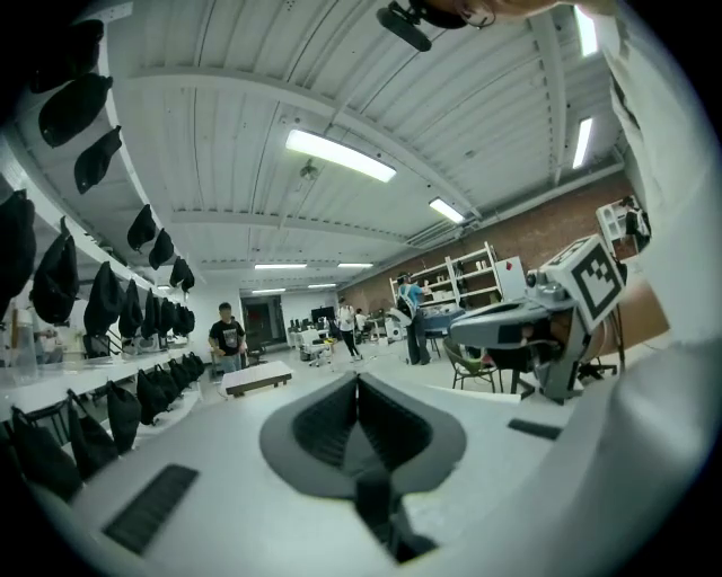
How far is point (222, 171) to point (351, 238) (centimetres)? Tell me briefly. 286 cm or so.
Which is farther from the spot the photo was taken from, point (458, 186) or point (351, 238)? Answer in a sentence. Point (351, 238) is the farther one.
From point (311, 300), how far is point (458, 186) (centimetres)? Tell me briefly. Around 474 cm, point to point.
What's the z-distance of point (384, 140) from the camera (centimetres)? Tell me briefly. About 135 cm from the camera.
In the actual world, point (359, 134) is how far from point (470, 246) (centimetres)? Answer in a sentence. That's roughly 362 cm.
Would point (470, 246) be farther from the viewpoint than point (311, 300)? no
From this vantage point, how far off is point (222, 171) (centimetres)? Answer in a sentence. It's about 141 cm away.
